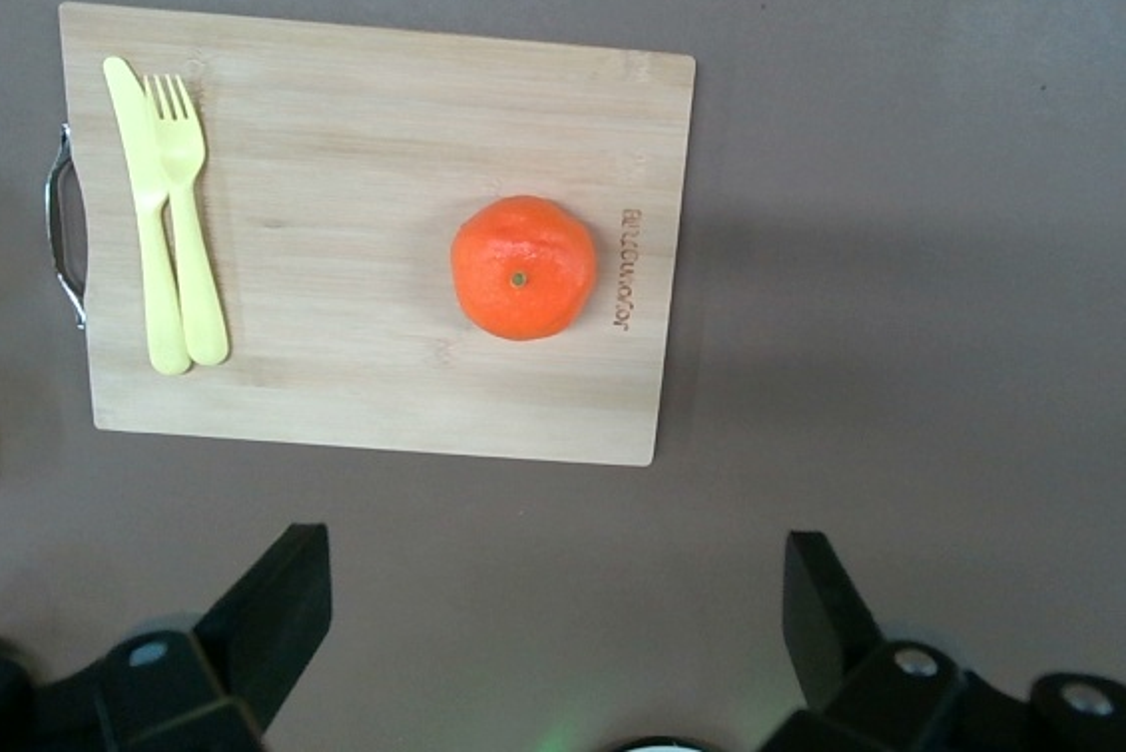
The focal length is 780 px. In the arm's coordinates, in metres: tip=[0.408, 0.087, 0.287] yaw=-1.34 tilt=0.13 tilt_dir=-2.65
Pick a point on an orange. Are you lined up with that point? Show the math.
Orange: pixel (523, 258)
Going straight down, the gripper lands at: (570, 310)
Gap right in the picture ≈ -0.022 m
Gap up in the picture ≈ 0.029 m
Picture right, in the arm's axes = (cos(yaw), sin(yaw)) = (cos(-1.34), sin(-1.34)) = (0.229, -0.973)
Picture up, in the arm's axes = (-sin(yaw), cos(yaw)) = (0.973, 0.229)
Move = gap right × picture right + gap up × picture up = -0.022 × (0.229, -0.973) + 0.029 × (0.973, 0.229) = (0.023, 0.028) m
Target = tip + move = (0.408, 0.087) + (0.023, 0.028) = (0.431, 0.115) m
Distance to move = √(0.023² + 0.028²) = 0.036 m
Lined up (within 0.02 m)? 0.036 ≥ 0.02, so no
